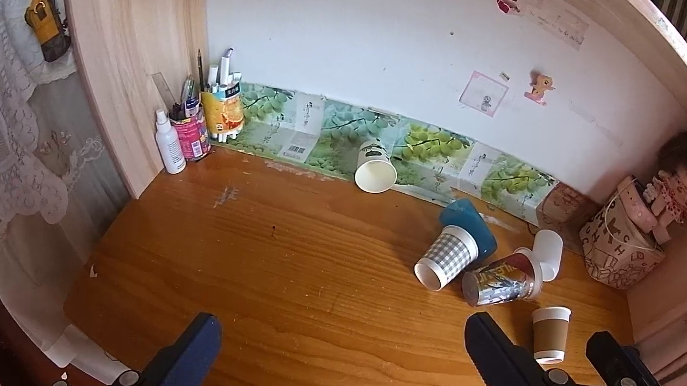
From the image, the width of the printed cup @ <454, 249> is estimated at 5.8 centimetres.
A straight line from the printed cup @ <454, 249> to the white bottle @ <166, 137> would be 51.7 centimetres long.
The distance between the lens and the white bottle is 43.7 centimetres.
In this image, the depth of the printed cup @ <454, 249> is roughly 40.3 centimetres.
